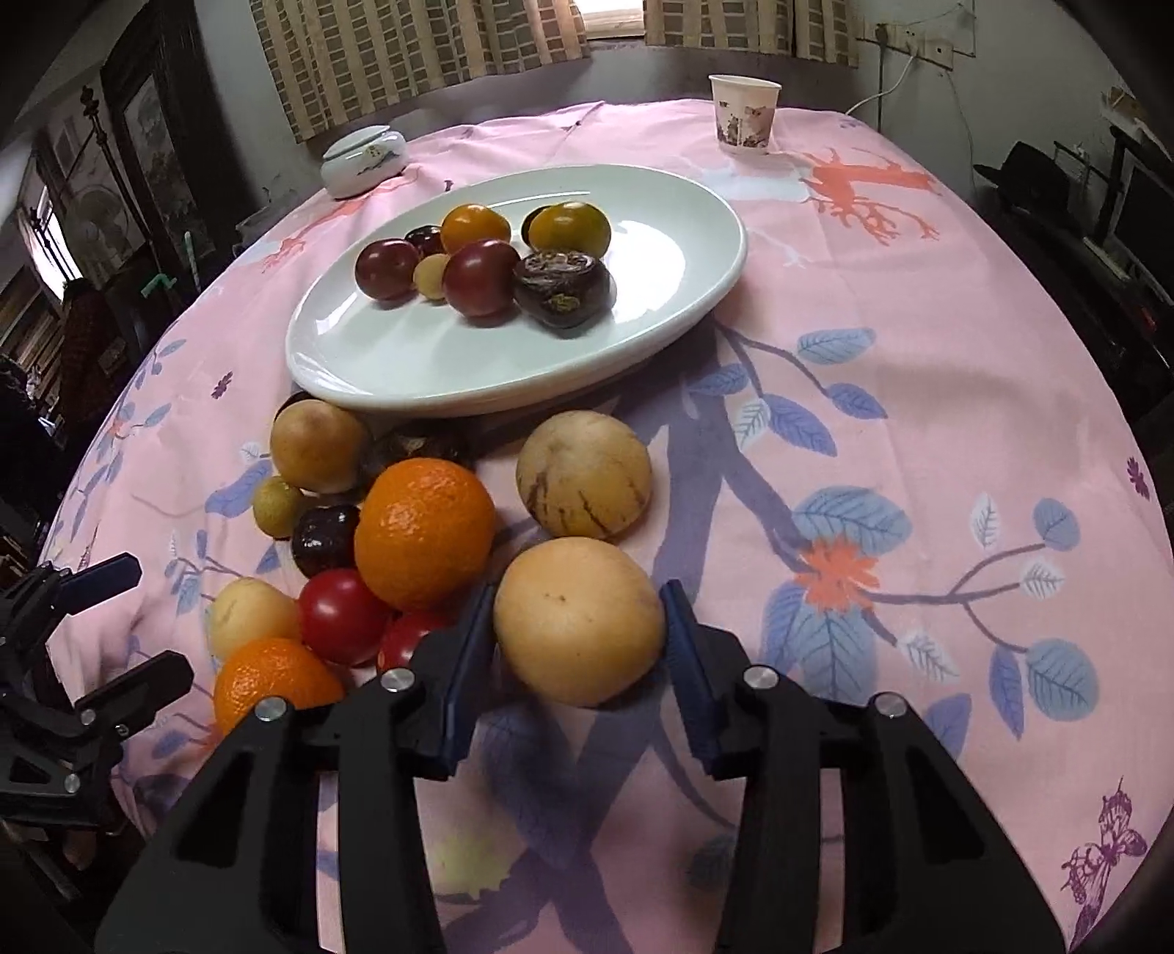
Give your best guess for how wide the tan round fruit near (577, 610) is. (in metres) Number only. 0.04
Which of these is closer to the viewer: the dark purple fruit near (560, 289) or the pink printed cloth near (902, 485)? pink printed cloth
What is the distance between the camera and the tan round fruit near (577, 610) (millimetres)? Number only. 100
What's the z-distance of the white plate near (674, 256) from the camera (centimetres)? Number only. 22
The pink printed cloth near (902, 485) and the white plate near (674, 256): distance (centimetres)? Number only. 17
